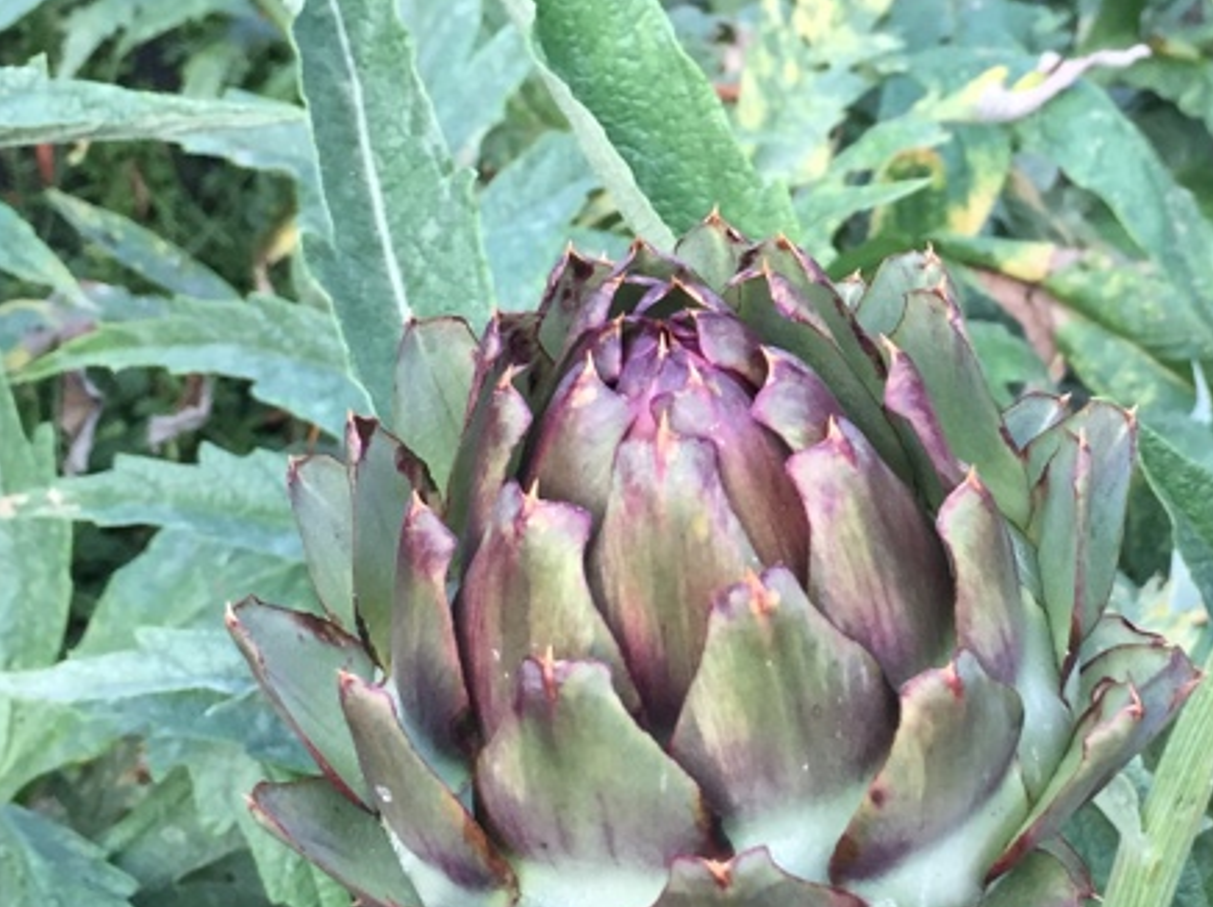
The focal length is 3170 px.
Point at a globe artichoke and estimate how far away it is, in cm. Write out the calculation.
Pixel: (706, 664)
Opposite edges: (265, 822), (1122, 497)
Span in the image = √((1122 - 265)² + (822 - 497)²) = 917 px
Physical span ≈ 12.2 cm
Distance = focal length · physical span / span in the image = 3170 · 12.2 / 917 = 42.2 cm
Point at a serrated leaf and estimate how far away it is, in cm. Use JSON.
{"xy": [365, 123], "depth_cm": 52.7}
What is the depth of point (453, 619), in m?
0.422
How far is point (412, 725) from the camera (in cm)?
42.7
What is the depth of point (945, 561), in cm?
42.9
